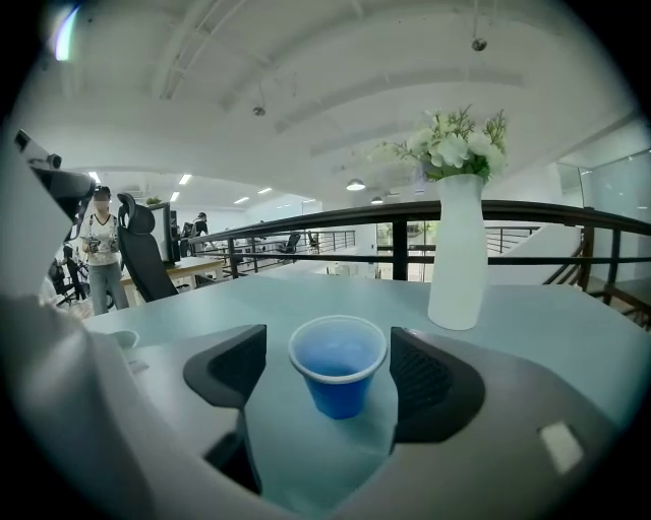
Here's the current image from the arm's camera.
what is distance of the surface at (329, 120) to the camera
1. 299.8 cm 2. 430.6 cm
1.
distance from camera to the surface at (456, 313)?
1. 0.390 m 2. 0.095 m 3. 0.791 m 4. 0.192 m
4.
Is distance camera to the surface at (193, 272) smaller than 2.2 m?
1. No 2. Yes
2.
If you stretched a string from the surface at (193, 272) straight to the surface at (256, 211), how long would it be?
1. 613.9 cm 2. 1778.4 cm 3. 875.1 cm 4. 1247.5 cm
1.
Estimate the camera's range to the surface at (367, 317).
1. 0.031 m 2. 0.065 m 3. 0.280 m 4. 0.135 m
3.
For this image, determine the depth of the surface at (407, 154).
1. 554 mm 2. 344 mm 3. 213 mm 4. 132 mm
3.
